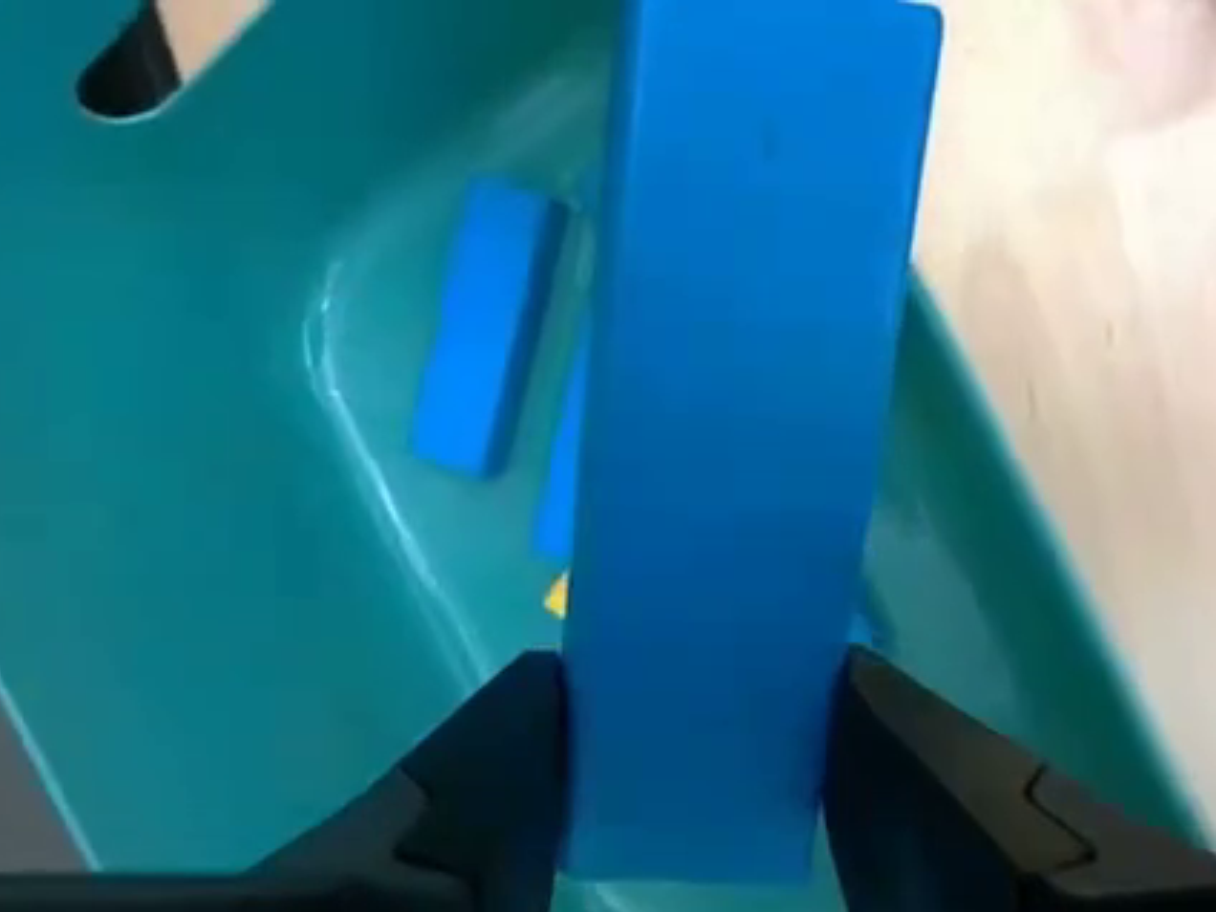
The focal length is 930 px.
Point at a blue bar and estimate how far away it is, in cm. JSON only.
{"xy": [741, 431], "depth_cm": 9.1}
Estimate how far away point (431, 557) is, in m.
0.280
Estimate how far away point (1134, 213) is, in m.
0.203
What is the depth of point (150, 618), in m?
0.213
